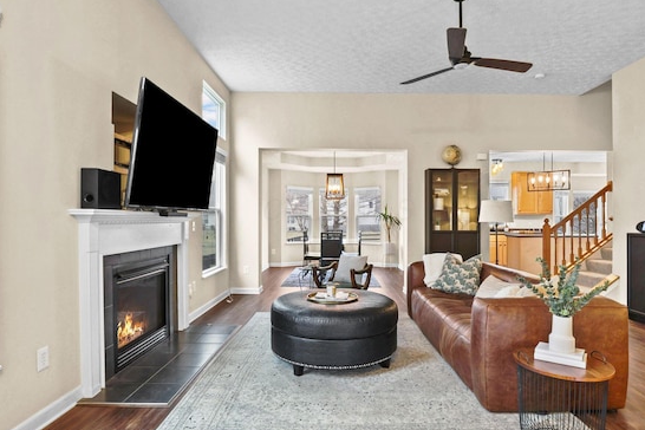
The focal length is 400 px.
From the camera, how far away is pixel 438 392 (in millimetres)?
2815

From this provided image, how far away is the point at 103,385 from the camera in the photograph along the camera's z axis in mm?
2937

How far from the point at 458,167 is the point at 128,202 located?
510 centimetres

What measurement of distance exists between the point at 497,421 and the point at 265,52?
440 cm

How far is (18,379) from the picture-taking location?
2.27 metres

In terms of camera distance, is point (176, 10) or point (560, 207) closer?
point (176, 10)

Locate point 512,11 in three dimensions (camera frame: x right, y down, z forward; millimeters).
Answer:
(1825, -1959, 3769)

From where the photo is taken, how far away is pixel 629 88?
506 centimetres

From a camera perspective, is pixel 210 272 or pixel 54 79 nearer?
pixel 54 79

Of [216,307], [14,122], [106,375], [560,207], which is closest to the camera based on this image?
[14,122]

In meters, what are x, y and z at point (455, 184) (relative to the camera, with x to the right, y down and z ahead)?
(2.12, -0.48, 6.31)

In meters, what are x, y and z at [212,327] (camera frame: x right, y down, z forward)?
(-1.20, 1.23, 4.48)

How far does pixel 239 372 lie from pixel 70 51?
2.56 m

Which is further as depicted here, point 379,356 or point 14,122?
point 379,356

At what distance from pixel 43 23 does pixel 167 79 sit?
5.70 ft

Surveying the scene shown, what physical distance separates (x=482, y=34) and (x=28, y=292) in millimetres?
4582

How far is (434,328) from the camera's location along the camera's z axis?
142 inches

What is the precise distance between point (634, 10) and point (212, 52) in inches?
177

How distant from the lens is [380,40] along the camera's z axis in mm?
4462

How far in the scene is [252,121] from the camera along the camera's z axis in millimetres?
6486

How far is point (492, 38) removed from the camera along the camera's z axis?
4.36 metres

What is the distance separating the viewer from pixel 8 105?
217 centimetres

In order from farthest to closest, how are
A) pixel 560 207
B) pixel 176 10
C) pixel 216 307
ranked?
pixel 560 207 > pixel 216 307 > pixel 176 10
